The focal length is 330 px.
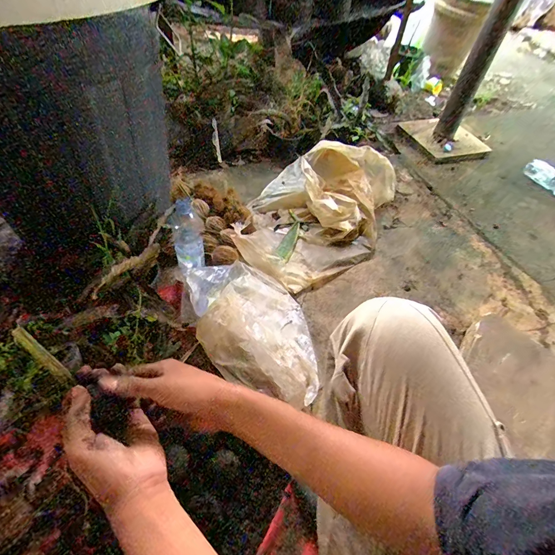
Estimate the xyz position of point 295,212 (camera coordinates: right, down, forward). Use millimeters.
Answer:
(57, -209, 1061)

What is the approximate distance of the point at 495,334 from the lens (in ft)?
2.395

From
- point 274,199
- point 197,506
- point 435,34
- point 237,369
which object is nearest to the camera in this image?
point 197,506

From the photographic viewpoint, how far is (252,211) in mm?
1061

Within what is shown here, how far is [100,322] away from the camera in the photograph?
0.645 m

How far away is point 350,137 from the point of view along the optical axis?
1261 millimetres

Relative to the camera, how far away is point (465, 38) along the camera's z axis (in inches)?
70.34

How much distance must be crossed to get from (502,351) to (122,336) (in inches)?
31.01

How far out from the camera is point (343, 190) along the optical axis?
1.052 meters

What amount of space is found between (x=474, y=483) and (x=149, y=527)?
0.271m

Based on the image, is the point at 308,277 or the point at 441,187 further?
the point at 441,187

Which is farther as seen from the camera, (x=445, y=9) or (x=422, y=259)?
(x=445, y=9)

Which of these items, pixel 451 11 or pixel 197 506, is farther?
pixel 451 11

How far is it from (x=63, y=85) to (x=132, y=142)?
0.158 m

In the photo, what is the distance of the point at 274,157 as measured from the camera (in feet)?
4.001

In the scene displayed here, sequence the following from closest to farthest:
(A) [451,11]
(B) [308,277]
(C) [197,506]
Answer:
(C) [197,506], (B) [308,277], (A) [451,11]

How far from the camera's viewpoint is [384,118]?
1603 millimetres

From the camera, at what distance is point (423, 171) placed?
1300mm

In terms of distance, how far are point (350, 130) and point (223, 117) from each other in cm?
47.4

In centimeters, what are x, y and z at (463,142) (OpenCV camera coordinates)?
(80.3, -58.1, 142.8)

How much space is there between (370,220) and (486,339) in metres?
0.467

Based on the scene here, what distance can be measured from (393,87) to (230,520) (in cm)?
183.8

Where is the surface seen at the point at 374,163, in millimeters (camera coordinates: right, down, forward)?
(321, -378, 1098)
